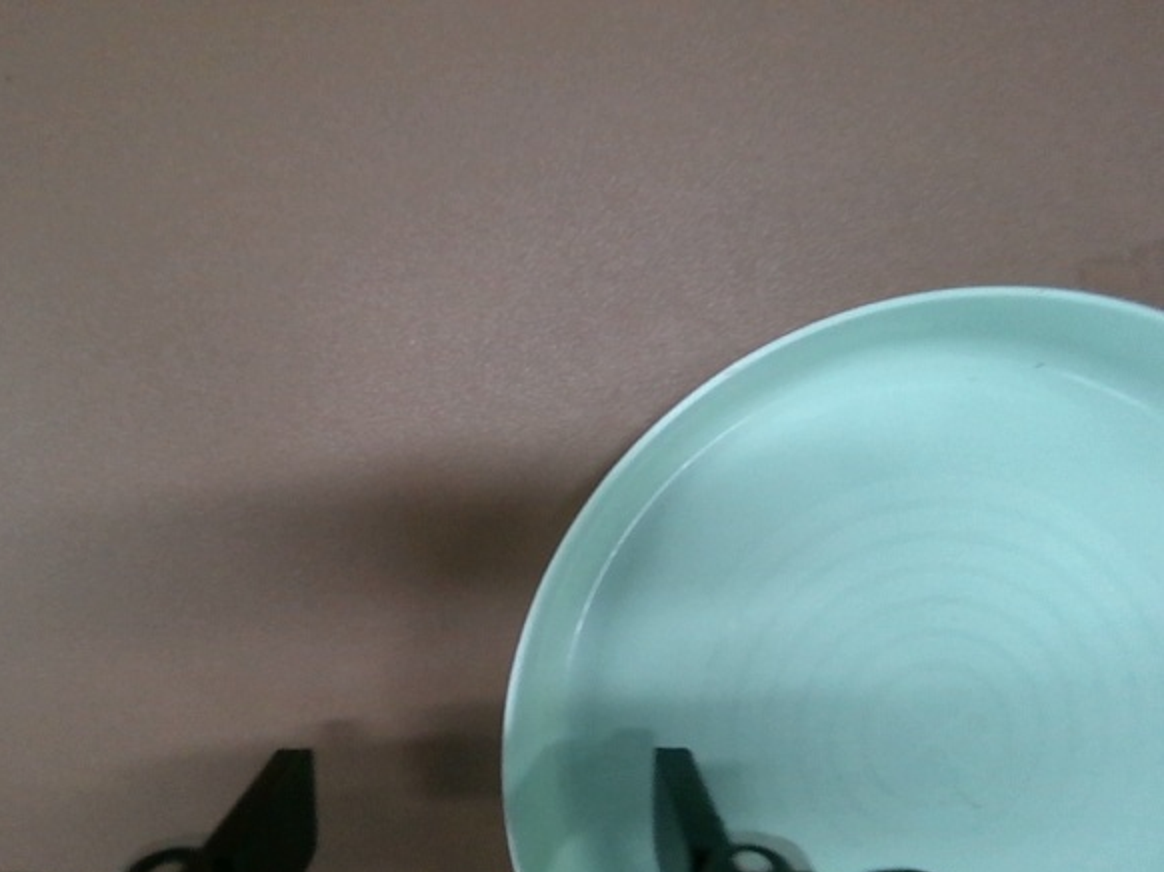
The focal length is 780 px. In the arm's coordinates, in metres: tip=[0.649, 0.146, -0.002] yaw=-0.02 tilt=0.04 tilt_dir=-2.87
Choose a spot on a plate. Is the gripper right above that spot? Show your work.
Plate: pixel (865, 581)
Where the gripper would land: (484, 768)
Offset right in the image: about 0.080 m
Offset up in the image: about 0.042 m
Image right, in the arm's axes = (cos(yaw), sin(yaw)) = (cos(-0.02), sin(-0.02)) = (1.000, -0.020)
Image up, in the arm's axes = (-sin(yaw), cos(yaw)) = (0.020, 1.000)
Move = offset right * image right + offset up * image up = 0.080 * (1.000, -0.020) + 0.042 * (0.020, 1.000) = (0.081, 0.040) m
New position = tip + move = (0.649, 0.146) + (0.081, 0.040) = (0.730, 0.186) m
Distance to move = sqrt(0.081^2 + 0.040^2) = 0.090 m
Lined up (within 0.02 m)? 0.090 >= 0.02, so no
